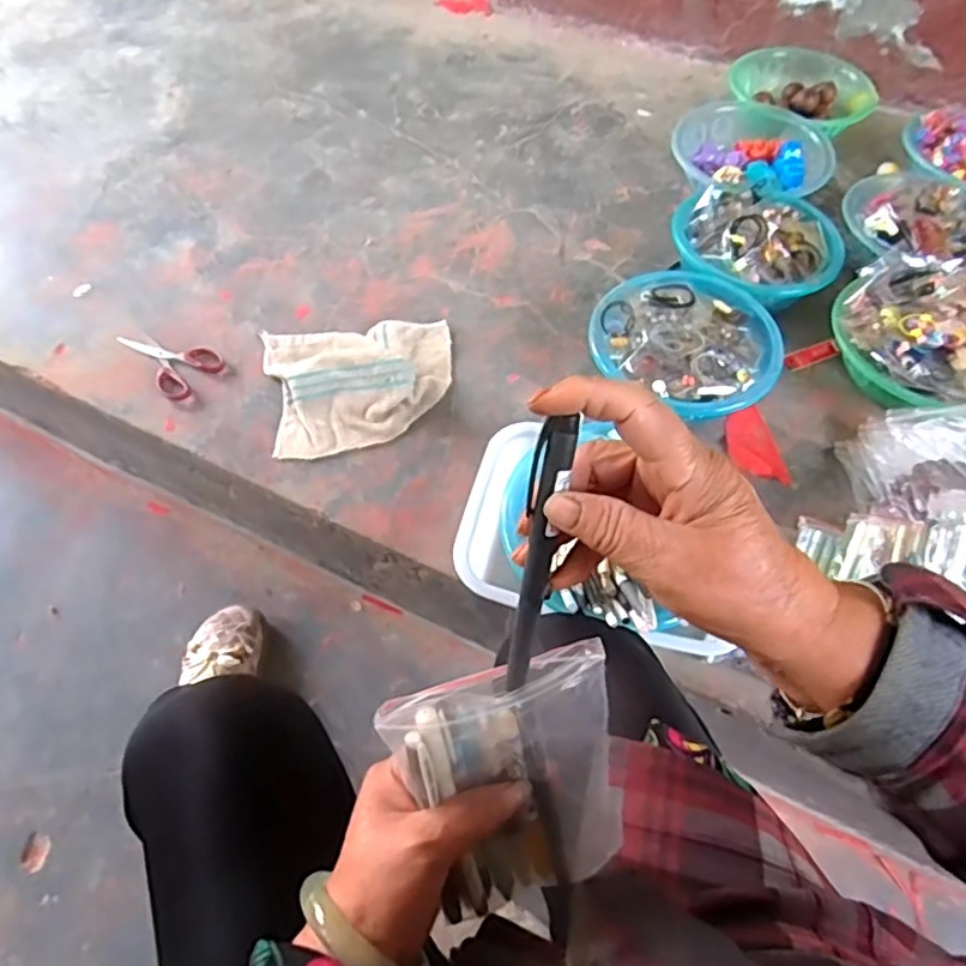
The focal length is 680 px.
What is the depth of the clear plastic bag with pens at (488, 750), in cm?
35.8
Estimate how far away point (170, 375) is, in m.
0.887
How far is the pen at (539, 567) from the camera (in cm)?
29.9
